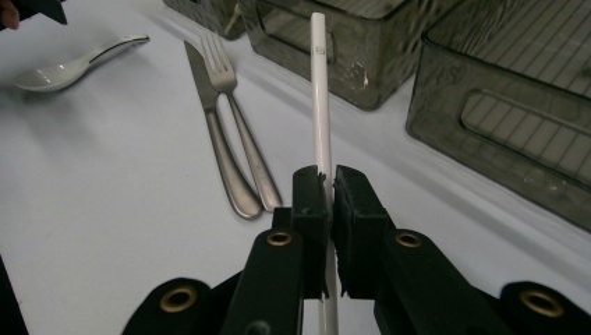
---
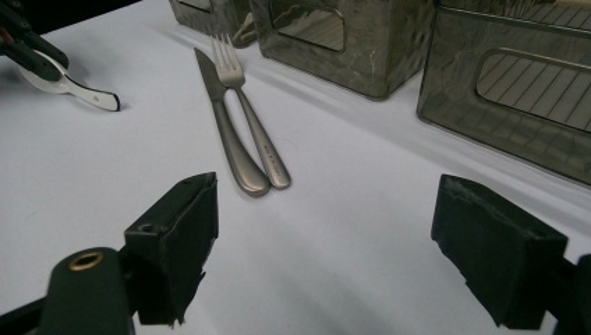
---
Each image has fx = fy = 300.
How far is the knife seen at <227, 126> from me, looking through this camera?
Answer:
Approx. 0.231 m.
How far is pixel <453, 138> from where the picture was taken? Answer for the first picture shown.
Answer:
Approx. 0.189 m.
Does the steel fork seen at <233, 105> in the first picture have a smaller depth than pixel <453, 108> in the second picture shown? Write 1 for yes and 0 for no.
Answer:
0
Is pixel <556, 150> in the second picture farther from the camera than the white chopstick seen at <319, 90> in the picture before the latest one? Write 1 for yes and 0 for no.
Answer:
1
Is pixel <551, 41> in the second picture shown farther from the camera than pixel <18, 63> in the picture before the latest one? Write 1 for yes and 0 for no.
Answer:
0
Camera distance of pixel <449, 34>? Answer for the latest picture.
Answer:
Approx. 0.167 m.
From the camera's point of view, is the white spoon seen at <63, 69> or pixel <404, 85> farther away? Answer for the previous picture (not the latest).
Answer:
The white spoon seen at <63, 69>.
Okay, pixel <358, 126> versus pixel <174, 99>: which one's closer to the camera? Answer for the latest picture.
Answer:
Pixel <358, 126>.
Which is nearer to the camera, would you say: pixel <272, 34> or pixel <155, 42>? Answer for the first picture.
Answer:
Pixel <272, 34>.
